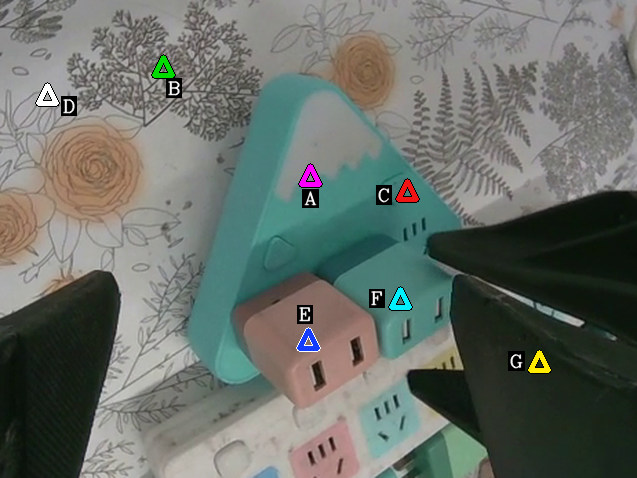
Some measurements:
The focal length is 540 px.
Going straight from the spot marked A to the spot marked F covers 2.4 in.
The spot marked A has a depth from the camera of 8.9 in.
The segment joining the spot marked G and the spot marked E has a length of 4.3 in.
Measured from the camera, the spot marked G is 3.9 in away.
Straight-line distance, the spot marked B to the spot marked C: 5.0 in.
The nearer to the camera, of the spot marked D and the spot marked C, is the spot marked D.
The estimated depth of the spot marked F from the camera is 8.5 in.
